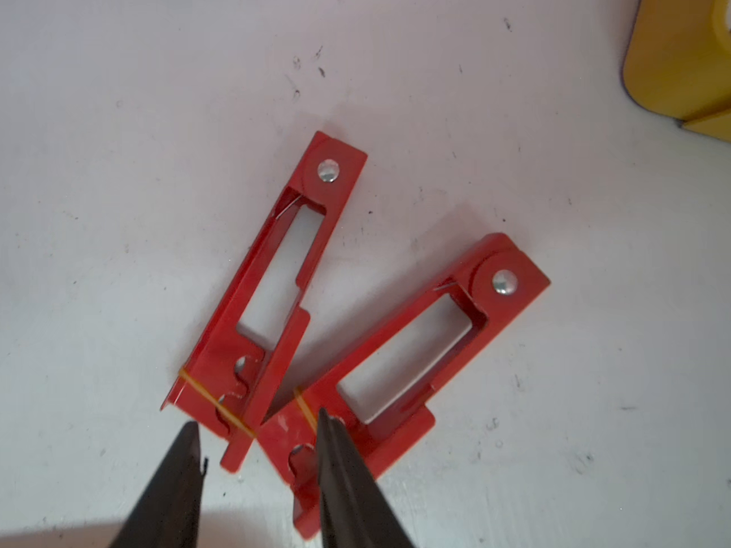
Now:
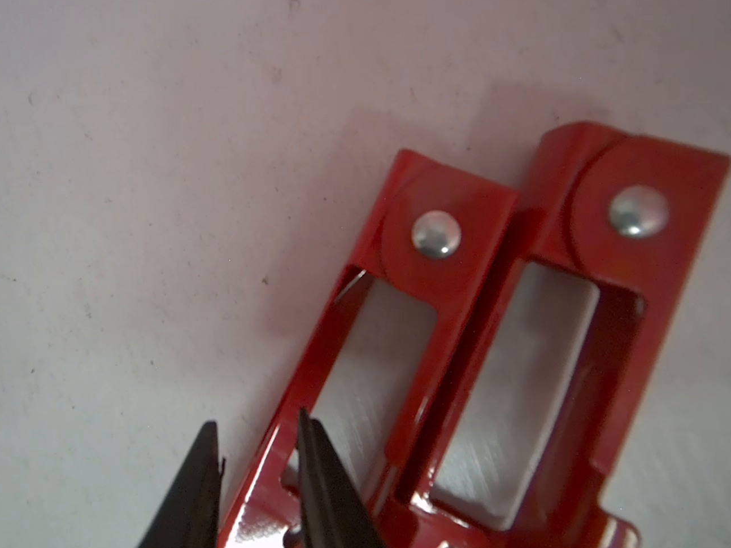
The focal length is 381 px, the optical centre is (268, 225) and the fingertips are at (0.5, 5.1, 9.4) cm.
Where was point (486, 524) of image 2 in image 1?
[357, 416]
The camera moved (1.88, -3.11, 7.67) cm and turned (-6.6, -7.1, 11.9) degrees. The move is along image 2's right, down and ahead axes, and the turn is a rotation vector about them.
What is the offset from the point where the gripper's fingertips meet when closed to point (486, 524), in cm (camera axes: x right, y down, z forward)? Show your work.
Match in image 1: (357, 416)
Lens distortion: small
With the camera's turn undone = (357, 416) rotated by (6.6, 7.1, -11.9) degrees = (436, 344)
Parallax in y = 344 - 524 = -180 px
Pixels from centre = 344 - 225 = 119 px
Depth = (focal length × move down - pixels from centre × move ahead) / parallax = (381 × (-3.11) - 119 × 7.67) / (-180) = (-1184.91 - 912.73) / (-180) = -2097.64 / (-180) = 11.7 cm
Right of the camera ≈ 6.8 cm
Down from the camera ≈ 8.6 cm
Offset = (right, down, depth) - fingertips = (6.8, 8.6, 11.7) - (0.5, 5.1, 9.4) = (6.3, 3.5, 2.3) cm
If I closed now, would that point be between the fingertips? no
